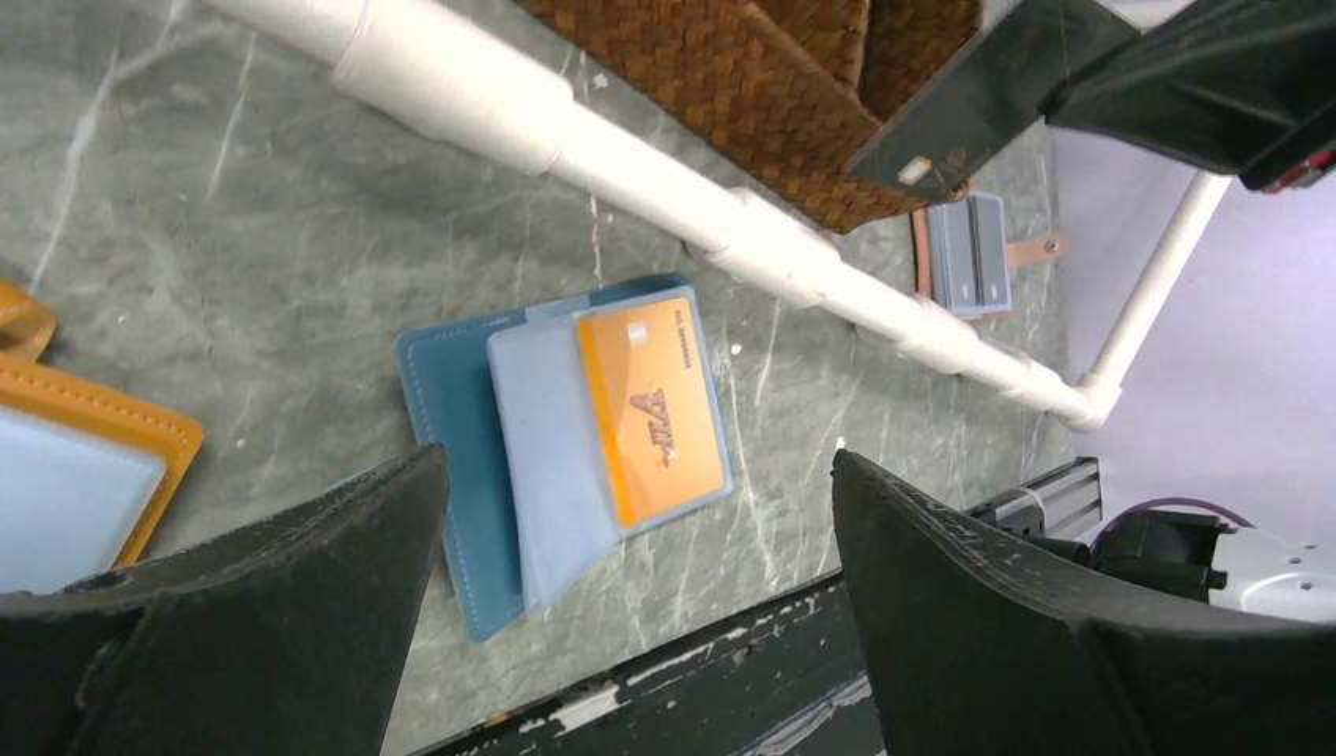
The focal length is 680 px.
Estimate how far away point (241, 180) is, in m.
0.205
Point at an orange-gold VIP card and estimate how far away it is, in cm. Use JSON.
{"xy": [656, 408], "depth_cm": 28.3}
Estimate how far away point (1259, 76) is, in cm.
22.7
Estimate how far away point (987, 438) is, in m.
0.554
